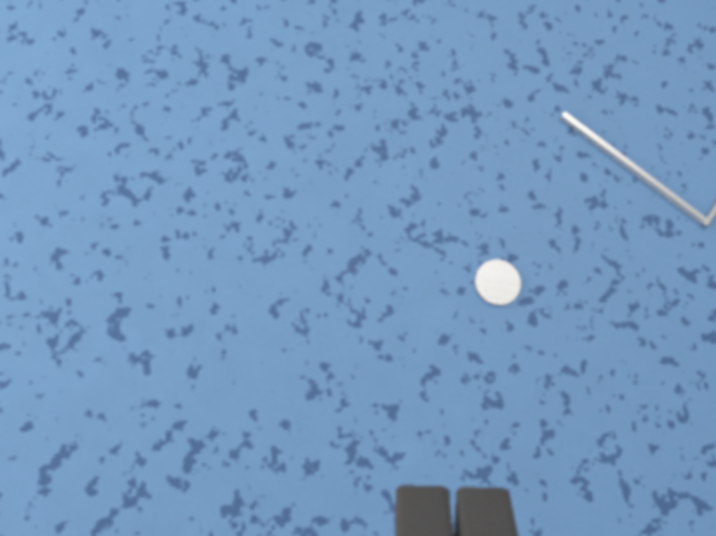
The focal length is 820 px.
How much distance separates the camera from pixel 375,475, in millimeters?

It's roughly 336mm from the lens.

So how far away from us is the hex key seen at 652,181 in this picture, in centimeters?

That's 37.9cm.

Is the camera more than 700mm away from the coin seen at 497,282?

no

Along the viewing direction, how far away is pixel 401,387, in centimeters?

Its depth is about 34.6cm.

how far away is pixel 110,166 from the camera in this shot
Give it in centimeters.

Roughly 35.7cm.

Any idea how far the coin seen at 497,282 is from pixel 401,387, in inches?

It's about 2.5in.

